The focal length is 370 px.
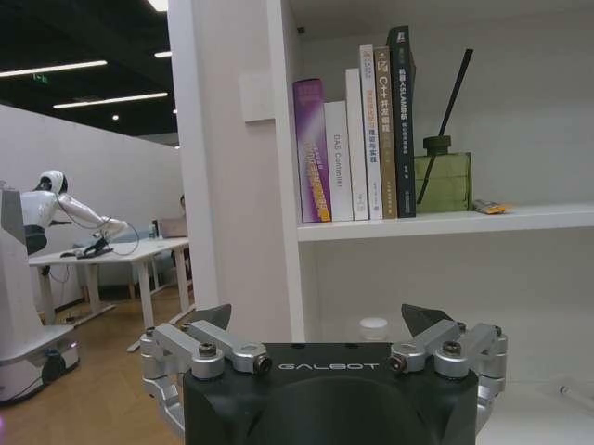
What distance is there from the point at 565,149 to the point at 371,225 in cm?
44.5

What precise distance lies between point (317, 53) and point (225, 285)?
493 mm

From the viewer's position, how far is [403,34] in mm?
486

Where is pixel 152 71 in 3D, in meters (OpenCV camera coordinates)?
(-1.953, -2.090, 4.840)

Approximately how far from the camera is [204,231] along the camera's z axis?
2.444 ft

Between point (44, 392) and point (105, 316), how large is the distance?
1.28 metres

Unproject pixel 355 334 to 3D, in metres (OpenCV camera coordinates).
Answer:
(0.112, 0.212, 0.728)

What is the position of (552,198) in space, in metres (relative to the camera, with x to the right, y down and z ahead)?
(0.459, -0.053, 0.656)

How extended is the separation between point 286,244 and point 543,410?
535mm

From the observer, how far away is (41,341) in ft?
7.36

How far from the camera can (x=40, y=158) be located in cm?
344.1

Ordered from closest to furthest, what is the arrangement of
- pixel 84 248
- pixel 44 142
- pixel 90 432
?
1. pixel 90 432
2. pixel 84 248
3. pixel 44 142

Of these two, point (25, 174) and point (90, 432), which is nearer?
point (90, 432)

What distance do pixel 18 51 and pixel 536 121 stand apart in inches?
243.81

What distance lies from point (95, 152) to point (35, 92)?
2.32m

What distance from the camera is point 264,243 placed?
743 millimetres

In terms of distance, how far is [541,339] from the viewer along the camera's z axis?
2.253 ft

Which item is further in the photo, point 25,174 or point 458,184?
point 25,174

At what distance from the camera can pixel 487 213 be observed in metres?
0.48

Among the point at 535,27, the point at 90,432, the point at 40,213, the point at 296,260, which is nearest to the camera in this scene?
the point at 296,260

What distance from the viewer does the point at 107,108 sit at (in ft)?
18.25

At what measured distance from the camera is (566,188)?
2.143 ft

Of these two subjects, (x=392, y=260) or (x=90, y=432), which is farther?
(x=90, y=432)
